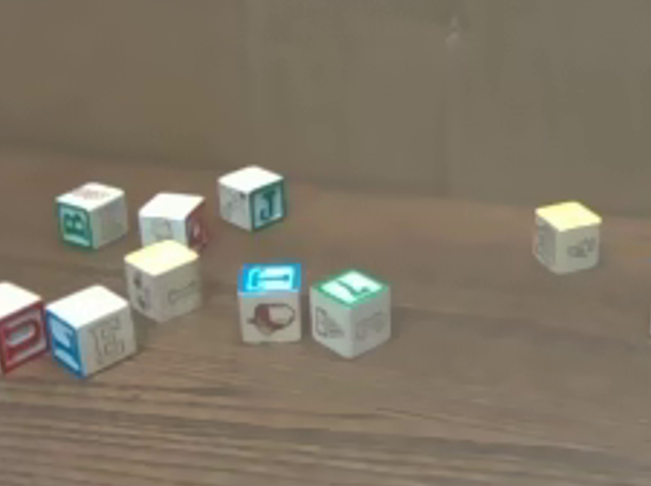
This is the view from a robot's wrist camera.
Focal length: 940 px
Would choosing the pale cube at <163, 267> be an error if the request was for whichever of the pale cube at <163, 267> and the whitish cube at <348, 299> is further left in the image?
Options: no | yes
-> no
Which way in the image should the whitish cube at <348, 299> be dragged so it ends up nearer the pale cube at <163, 267>, left or right?
Options: right | left
-> left
